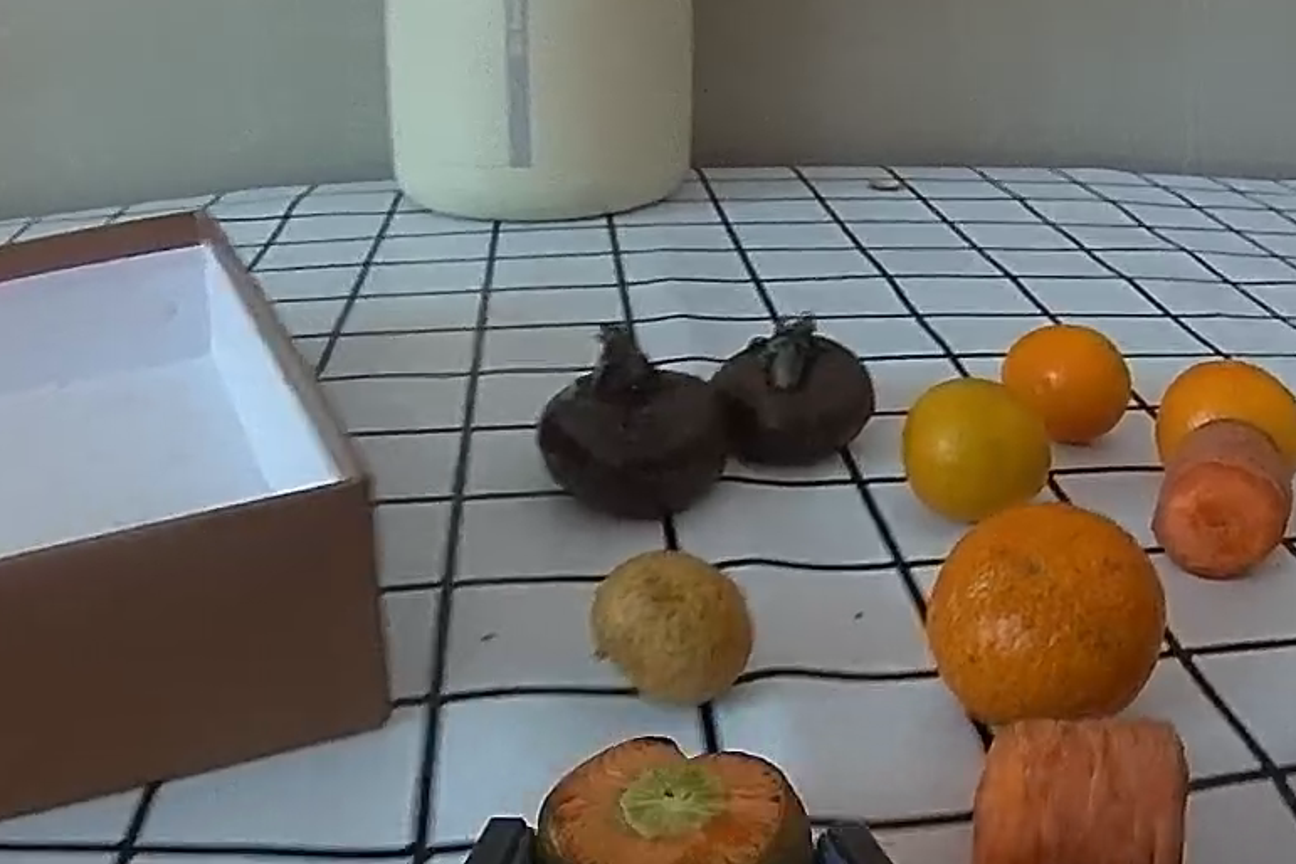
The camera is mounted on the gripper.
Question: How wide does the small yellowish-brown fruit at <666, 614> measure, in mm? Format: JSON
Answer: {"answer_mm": 27}

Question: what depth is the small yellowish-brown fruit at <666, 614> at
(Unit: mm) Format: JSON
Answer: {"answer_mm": 202}

